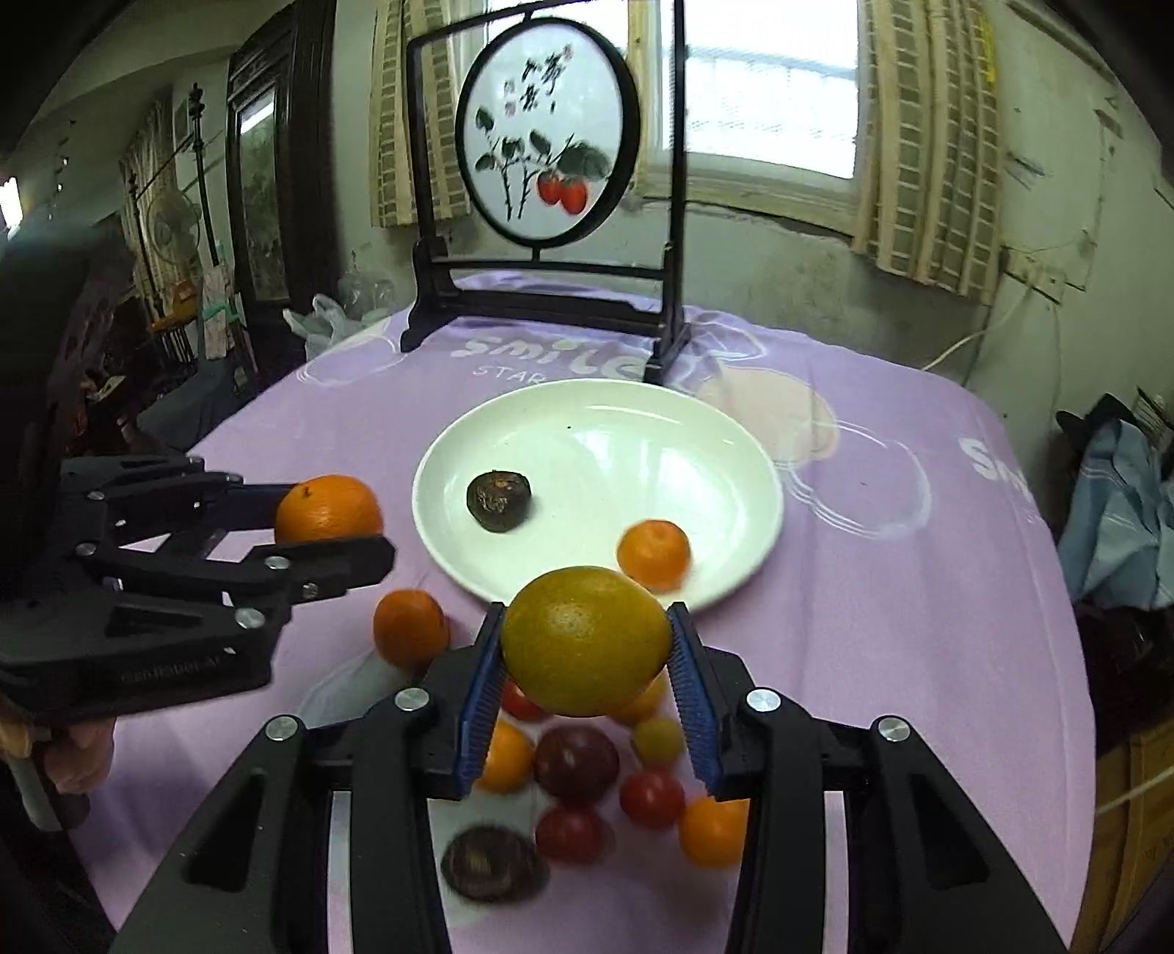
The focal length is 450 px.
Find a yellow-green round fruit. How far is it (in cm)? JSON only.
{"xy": [585, 641], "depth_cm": 9.4}
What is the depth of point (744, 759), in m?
0.062
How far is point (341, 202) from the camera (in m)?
1.169
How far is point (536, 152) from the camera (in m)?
0.389
